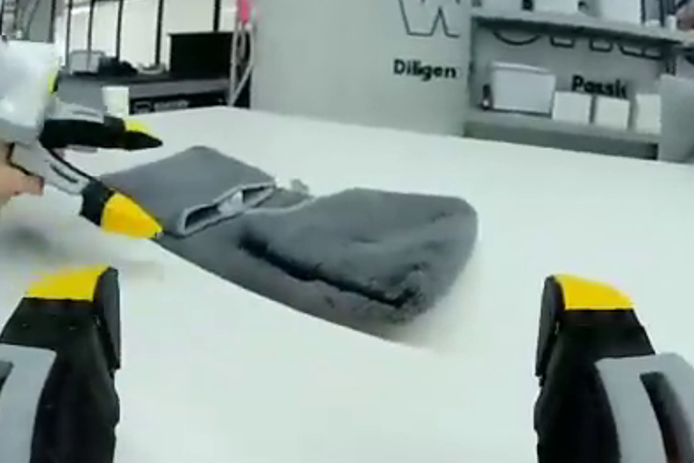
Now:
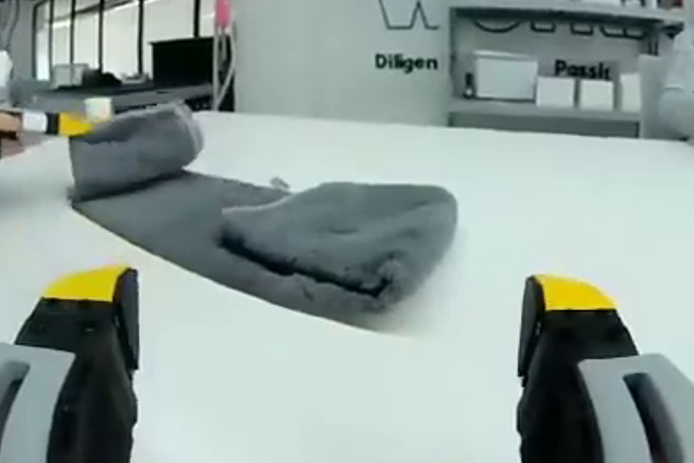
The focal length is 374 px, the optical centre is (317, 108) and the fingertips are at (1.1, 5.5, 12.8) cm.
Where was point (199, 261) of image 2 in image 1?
[220, 263]
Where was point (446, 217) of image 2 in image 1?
[468, 230]
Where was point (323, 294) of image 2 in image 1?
[345, 303]
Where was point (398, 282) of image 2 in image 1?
[422, 294]
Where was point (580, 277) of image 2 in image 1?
[599, 279]
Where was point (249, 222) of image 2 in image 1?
[271, 225]
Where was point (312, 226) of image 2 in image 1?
[335, 232]
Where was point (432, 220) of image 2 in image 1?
[454, 233]
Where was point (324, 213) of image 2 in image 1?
[347, 220]
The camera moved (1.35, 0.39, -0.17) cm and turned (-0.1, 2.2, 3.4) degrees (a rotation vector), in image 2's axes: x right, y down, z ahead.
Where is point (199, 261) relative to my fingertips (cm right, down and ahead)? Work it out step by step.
Same point in image 1: (220, 263)
Lens distortion: too large to triangulate
Depth ≈ 26.2 cm
Right of the camera ≈ -9.1 cm
Down from the camera ≈ 11.9 cm
Offset = (right, down, depth) − fingertips = (-9.1, 11.9, 26.2) − (1.1, 5.5, 12.8) = (-10.2, 6.4, 13.4) cm
Between the fingers? no
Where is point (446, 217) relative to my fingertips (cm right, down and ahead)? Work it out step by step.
Same point in image 1: (468, 230)
Lens distortion: too large to triangulate
Depth ≈ 29.2 cm
Right of the camera ≈ 10.8 cm
Down from the camera ≈ 9.2 cm
Offset = (right, down, depth) − fingertips = (10.8, 9.2, 29.2) − (1.1, 5.5, 12.8) = (9.7, 3.7, 16.4) cm
Between the fingers? no
